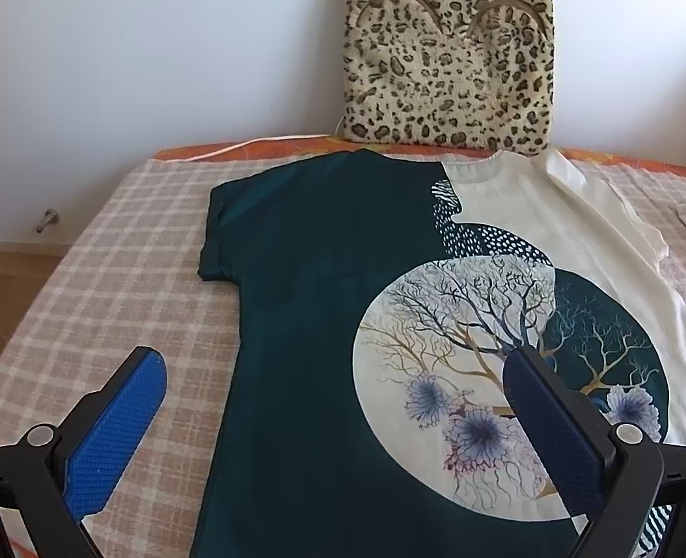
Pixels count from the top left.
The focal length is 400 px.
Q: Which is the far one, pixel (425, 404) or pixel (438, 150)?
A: Pixel (438, 150).
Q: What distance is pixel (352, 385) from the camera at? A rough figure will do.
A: Approx. 0.30 m.
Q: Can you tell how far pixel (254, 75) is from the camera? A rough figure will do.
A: Approx. 0.65 m.
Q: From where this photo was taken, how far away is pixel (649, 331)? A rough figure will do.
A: Approx. 0.31 m.
